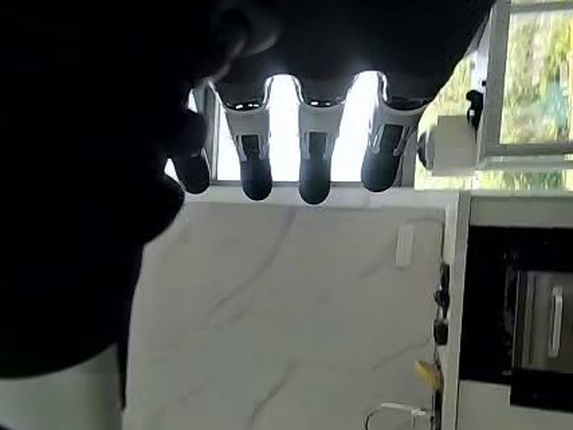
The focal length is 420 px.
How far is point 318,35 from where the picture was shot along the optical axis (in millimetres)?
81

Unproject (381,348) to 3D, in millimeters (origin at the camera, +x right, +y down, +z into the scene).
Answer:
(457, 639, 1987)

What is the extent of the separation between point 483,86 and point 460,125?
0.162 m

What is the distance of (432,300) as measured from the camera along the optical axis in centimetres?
193.6

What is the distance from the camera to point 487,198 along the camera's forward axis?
144.2cm

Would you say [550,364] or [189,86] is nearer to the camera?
[189,86]

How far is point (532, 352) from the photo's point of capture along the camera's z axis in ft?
3.732

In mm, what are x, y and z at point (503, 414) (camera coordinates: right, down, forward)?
(724, 664, 1383)

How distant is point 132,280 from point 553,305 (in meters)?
1.319

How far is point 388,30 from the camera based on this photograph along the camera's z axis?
0.081 m

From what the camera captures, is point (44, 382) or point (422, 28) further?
point (422, 28)

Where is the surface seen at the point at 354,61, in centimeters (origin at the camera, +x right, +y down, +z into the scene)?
(1.4, -3.0, 8.6)

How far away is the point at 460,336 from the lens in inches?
55.53

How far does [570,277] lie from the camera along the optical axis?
1.131 metres

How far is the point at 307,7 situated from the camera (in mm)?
75

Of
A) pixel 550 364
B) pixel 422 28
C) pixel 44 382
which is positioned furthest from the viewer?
pixel 550 364

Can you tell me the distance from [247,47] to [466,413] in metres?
1.634

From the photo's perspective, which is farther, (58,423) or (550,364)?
(550,364)

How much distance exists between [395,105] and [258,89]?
3.8 centimetres

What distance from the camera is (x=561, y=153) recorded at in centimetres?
137.2

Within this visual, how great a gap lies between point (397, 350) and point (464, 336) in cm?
58.8

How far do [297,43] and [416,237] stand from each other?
1.993m

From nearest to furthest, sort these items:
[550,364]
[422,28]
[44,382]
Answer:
[44,382], [422,28], [550,364]
